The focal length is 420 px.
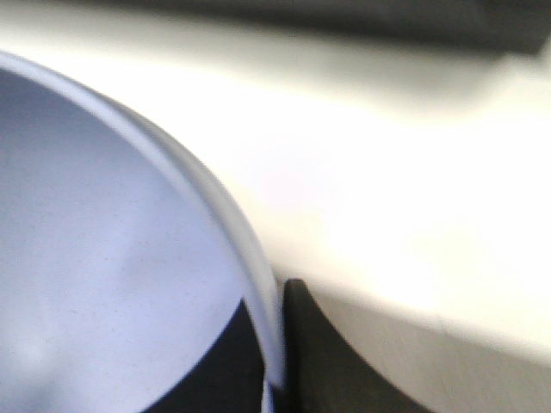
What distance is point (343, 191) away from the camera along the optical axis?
14.90 inches

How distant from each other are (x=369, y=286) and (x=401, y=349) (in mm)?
68

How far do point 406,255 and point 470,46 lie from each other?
0.22 meters

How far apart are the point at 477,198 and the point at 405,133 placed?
7.6cm

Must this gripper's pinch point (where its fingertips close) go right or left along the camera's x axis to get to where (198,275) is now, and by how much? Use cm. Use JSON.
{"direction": "left", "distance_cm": 2.6}

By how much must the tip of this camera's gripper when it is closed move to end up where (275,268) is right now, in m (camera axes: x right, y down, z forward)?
(-0.005, 0.051, 0.371)

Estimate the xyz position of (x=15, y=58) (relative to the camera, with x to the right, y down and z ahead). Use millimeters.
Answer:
(-60, -31, 96)

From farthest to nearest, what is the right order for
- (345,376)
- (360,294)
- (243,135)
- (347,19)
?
(360,294)
(243,135)
(347,19)
(345,376)

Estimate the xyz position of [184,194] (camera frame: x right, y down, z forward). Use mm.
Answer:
(-24, -1, 109)

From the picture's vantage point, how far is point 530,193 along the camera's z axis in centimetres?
31.2

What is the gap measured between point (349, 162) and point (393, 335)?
0.19m

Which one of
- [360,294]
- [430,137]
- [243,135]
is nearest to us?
[430,137]

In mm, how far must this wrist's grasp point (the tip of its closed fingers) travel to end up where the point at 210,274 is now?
27

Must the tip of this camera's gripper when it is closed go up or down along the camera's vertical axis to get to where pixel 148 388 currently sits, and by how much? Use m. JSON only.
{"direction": "down", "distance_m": 0.030}

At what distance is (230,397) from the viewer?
0.211 ft

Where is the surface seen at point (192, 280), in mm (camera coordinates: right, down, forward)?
(-27, 26, 133)

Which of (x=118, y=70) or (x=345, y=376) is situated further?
(x=118, y=70)

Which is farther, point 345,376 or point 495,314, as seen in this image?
point 495,314

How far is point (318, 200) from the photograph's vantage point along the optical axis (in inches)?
15.65

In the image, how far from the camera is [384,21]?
0.23 m

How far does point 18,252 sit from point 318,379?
118 mm

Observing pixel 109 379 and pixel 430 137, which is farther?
pixel 430 137

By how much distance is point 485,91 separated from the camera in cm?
28.5

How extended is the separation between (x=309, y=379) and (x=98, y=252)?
0.318ft

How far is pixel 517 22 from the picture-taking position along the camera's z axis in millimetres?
205

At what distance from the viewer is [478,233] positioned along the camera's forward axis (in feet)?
1.15

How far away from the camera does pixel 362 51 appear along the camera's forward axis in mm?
303
